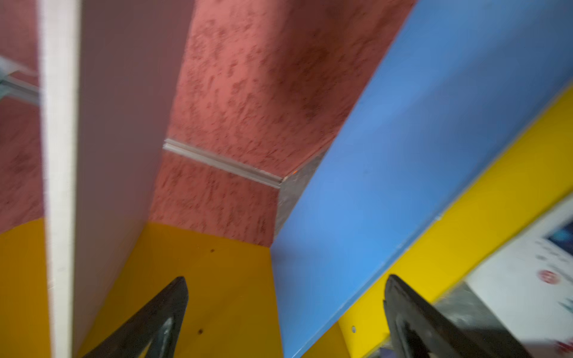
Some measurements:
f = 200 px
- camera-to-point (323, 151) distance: 66.4cm
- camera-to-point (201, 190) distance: 79.1cm
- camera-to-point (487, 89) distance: 16.7cm
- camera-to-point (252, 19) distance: 38.2cm
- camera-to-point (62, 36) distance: 8.2cm
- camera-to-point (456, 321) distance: 25.0cm
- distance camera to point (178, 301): 8.6cm
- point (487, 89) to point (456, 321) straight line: 25.5cm
